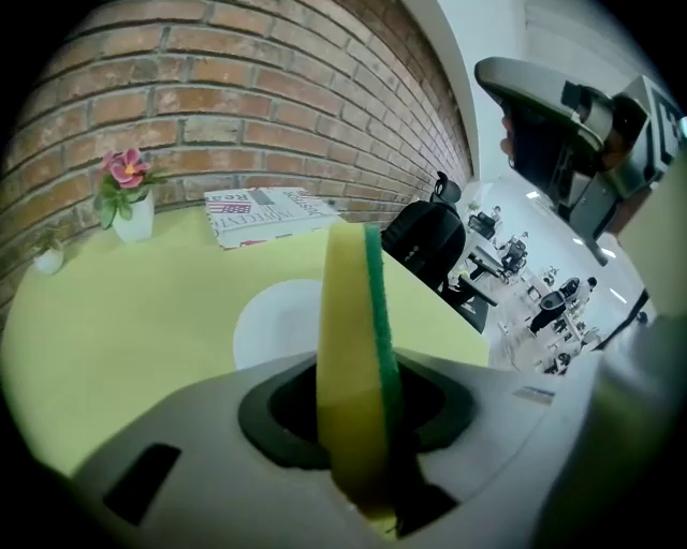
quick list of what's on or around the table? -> There's a yellow and green sponge in the gripper, a white plate, a flat printed item with lettering, a pink flower in a white pot, a smaller potted plant and a black office chair.
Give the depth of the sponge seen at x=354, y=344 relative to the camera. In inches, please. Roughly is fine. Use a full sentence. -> The sponge seen at x=354, y=344 lies at roughly 3 inches from the camera.
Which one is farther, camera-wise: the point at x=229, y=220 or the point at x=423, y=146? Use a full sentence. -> Given the point at x=229, y=220 and the point at x=423, y=146, the farther one from the lens is the point at x=423, y=146.
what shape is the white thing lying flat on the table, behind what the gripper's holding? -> It looks round, like a flat disc partly hidden from view.
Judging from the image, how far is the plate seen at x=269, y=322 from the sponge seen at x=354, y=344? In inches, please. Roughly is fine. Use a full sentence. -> The distance separating the plate seen at x=269, y=322 and the sponge seen at x=354, y=344 is roughly 4 inches.
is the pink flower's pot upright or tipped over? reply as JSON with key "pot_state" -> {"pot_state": "upright"}
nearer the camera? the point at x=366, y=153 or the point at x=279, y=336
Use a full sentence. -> The nearer to the camera, of the point at x=366, y=153 and the point at x=279, y=336, is the point at x=279, y=336.
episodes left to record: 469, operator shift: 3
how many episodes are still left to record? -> There are 469 episodes left to record.
